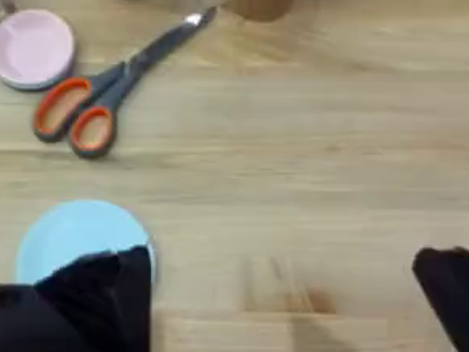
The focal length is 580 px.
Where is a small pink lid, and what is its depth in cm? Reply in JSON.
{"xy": [32, 37], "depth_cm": 55.2}
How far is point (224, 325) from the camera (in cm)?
47.3
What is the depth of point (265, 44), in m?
0.553
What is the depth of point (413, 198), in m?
0.500
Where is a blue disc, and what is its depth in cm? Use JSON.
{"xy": [85, 227], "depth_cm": 49.9}
